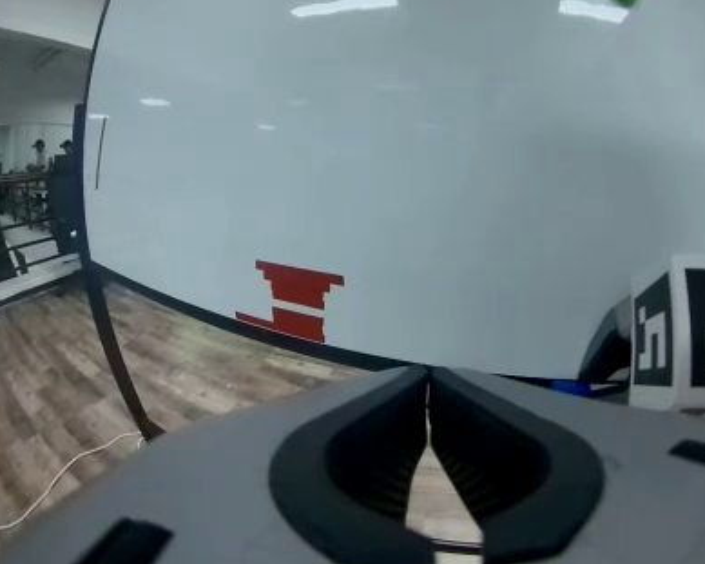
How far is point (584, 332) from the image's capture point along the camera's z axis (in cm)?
19.9

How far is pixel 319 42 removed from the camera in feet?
0.669

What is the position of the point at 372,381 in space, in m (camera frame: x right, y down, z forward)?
(0.006, 0.037, 0.102)

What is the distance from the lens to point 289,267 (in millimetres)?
294

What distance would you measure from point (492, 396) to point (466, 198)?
6.71 inches

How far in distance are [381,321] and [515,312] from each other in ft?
0.420

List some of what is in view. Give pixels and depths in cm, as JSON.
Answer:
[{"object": "whiteboard", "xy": [444, 129], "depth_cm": 19.1}]

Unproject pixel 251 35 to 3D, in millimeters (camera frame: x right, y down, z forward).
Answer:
(-127, -251, 227)

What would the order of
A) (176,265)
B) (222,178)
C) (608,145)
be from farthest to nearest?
(176,265)
(222,178)
(608,145)

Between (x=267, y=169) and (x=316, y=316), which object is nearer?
(x=267, y=169)

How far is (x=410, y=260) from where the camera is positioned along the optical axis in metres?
0.240

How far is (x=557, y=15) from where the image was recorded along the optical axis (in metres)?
0.117

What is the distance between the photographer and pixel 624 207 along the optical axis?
0.151 meters

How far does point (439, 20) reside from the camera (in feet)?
0.521

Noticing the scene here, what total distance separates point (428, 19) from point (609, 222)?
0.787ft

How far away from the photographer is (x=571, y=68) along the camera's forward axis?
0.130 meters

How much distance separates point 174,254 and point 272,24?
30.8 centimetres

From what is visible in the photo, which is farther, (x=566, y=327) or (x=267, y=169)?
(x=267, y=169)
